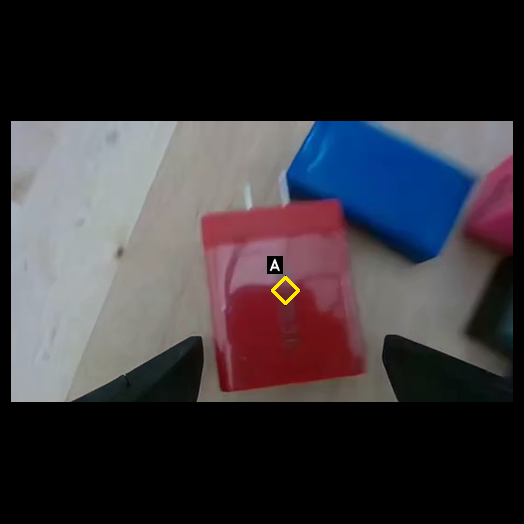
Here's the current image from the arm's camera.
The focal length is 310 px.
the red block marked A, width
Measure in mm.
47 millimeters
